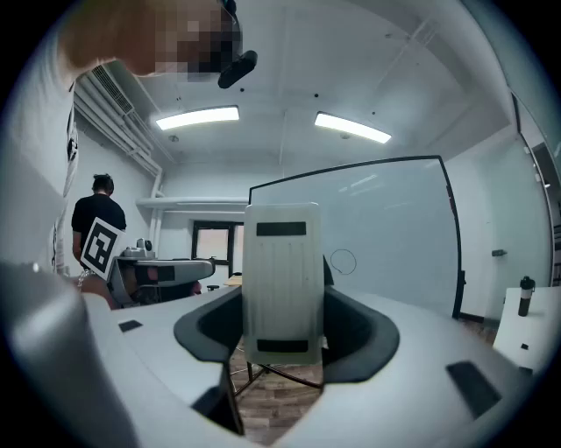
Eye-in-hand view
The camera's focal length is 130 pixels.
From this vantage point, how far off is point <273, 144>? Answer: 2.32 metres
Camera distance of point <190, 142>? Answer: 2.02 metres
I need to know: is point <324, 122> nearer the camera than point <229, 204> is? Return a boolean. Answer: True
Depth to point <219, 165>, please. Answer: 2.49 metres
I want to know how far point <273, 144> is from point <376, 150>. Answer: 2.17 metres
